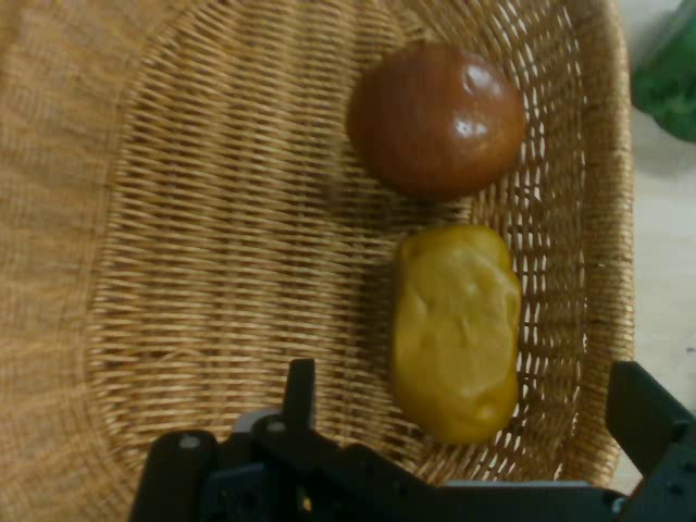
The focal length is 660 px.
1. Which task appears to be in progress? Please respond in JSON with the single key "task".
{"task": "Handling items in a basket with a gripper, possibly picking or placing them"}
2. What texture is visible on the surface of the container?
A woven wicker texture
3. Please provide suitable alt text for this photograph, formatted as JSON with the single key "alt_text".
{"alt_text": "A black gripper above a wicker basket holding a rounded brown item and a lumpy yellow item"}
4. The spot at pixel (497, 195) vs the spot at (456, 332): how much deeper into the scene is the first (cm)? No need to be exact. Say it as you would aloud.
six centimetres
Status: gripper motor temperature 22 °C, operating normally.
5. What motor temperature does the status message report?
The reported motor temperature is 22 °C.
